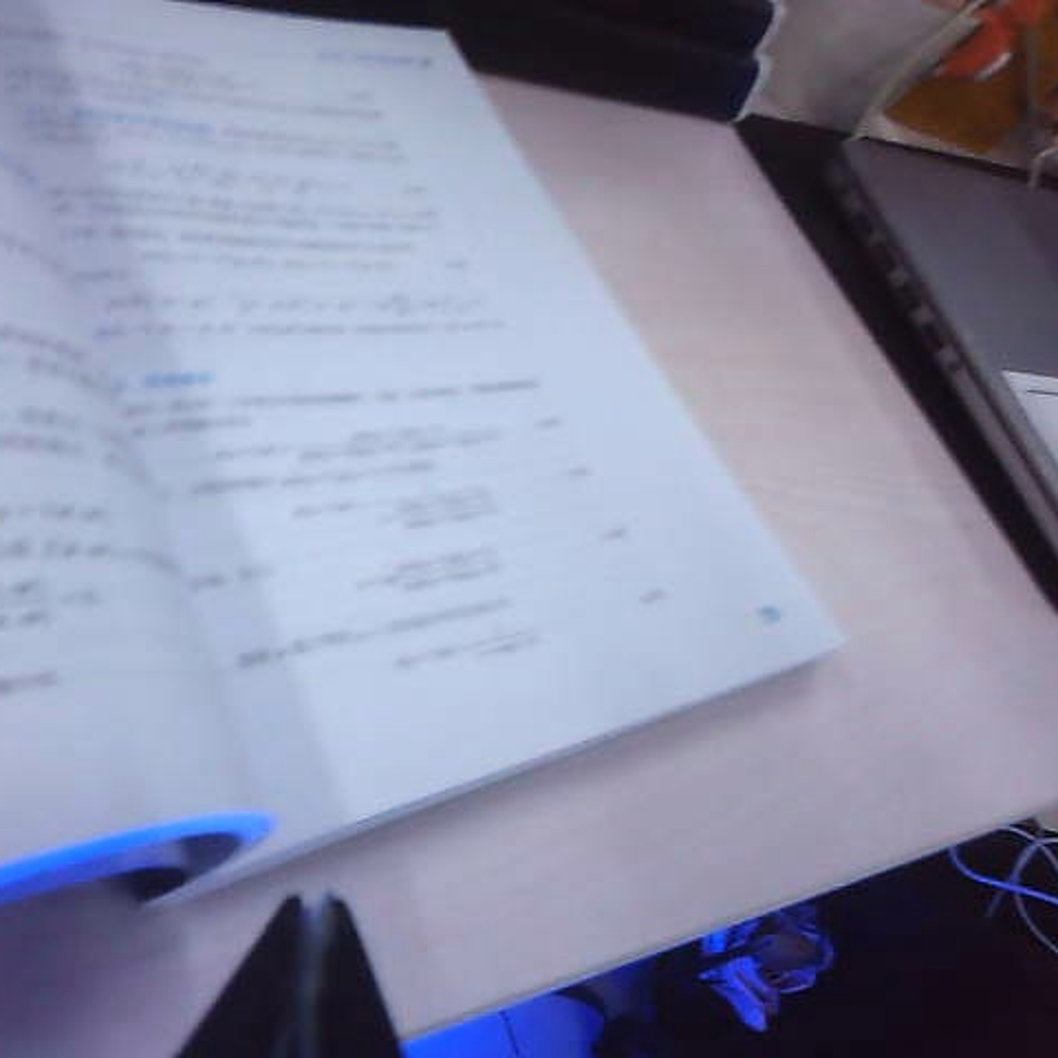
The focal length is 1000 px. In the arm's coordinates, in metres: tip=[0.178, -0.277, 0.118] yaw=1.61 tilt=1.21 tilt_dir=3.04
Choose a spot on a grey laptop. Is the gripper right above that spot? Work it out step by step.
Grey laptop: at (986, 307)
Going straight down, the gripper lands: below the picture
Offset right in the picture ≈ 0.273 m
Offset up in the picture ≈ 0.296 m
Picture right, in the arm's axes = (cos(yaw), sin(yaw)) = (cos(1.61), sin(1.61)) = (-0.039, 0.999)
Picture up, in the arm's axes = (-sin(yaw), cos(yaw)) = (-0.999, -0.039)
Move = offset right × picture right + offset up × picture up = 0.273 × (-0.039, 0.999) + 0.296 × (-0.999, -0.039) = (-0.306, 0.261) m
Target = tip + move = (0.178, -0.277) + (-0.306, 0.261) = (-0.128, -0.016) m
Length of the move = √((-0.306)² + 0.261²) = 0.402 m
Lined up (within 0.02 m)? 0.402 ≥ 0.02, so no
